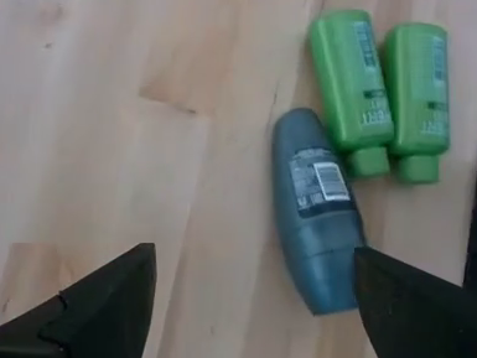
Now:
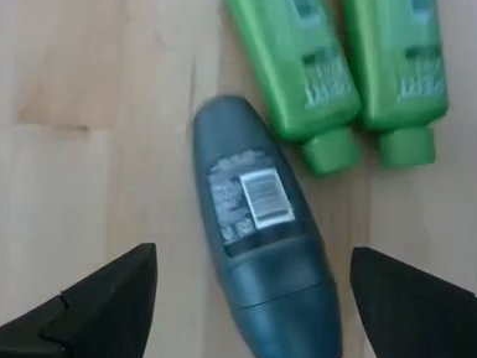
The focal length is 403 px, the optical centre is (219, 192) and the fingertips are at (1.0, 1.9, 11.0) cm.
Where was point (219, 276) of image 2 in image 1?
[282, 237]
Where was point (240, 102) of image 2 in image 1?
[313, 115]
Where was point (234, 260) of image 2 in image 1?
[304, 221]
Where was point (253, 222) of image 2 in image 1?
[323, 196]
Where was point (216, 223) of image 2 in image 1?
[293, 194]
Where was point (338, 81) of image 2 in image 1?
[384, 113]
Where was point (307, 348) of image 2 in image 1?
[348, 290]
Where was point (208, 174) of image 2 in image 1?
[290, 159]
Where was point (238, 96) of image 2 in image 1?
[312, 110]
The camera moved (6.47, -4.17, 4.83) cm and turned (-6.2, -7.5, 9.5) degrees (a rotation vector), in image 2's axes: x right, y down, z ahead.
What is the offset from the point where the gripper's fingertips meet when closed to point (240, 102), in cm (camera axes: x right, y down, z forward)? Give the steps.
Match in image 1: (313, 115)
Lens distortion: small
Without the rotation = (313, 115) rotated by (6.2, 7.5, -9.5) degrees = (355, 45)
Parallax in x = 355 - 240 = 115 px
Pixels from centre = 355 - 219 = 136 px
Depth = (focal length * move right - pixels from centre * move ahead) / parallax = (403 * 6.47 - 136 * 4.83) / 115 = (2607.41 - 656.88) / 115 = 1950.53 / 115 = 17.0 cm
Right of the camera = (x - centre x) * depth / focal length = (240 - 219) * 17.0 / 403 = 0.9 cm
Down from the camera = (y - centre y) * depth / focal length = (102 - 192) * 17.0 / 403 = -3.8 cm
From the fingertips = (right, down, depth) - fingertips = (0.9, -3.8, 17.0) - (1.0, 1.9, 11.0) = (-0.1, -5.7, 6.0) cm
Between the fingers? no
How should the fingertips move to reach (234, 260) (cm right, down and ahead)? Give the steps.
Match in image 1: (304, 221)
Lens distortion: small
Without the rotation = (304, 221) rotated by (6.2, 7.5, -9.5) degrees = (361, 158)
Parallax in x = 361 - 234 = 127 px
Pixels from centre = 361 - 219 = 142 px
Depth = (focal length * move right - pixels from centre * move ahead) / parallax = (403 * 6.47 - 142 * 4.83) / 127 = (2607.41 - 685.86) / 127 = 1921.55 / 127 = 15.1 cm
Right of the camera = (x - centre x) * depth / focal length = (234 - 219) * 15.1 / 403 = 0.6 cm
Down from the camera = (y - centre y) * depth / focal length = (260 - 192) * 15.1 / 403 = 2.5 cm
From the fingertips = (right, down, depth) - fingertips = (0.6, 2.5, 15.1) - (1.0, 1.9, 11.0) = (-0.4, 0.6, 4.1) cm
Between the fingers? no
